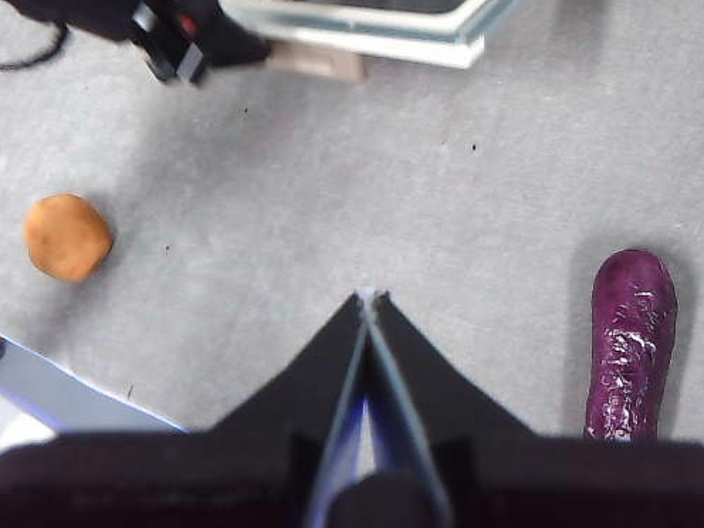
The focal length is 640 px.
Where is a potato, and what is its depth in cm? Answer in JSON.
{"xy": [68, 237], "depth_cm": 53.7}
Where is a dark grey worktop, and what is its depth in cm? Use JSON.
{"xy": [376, 189], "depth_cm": 48.3}
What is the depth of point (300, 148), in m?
0.528
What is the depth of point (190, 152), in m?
0.578
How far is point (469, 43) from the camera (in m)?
0.346
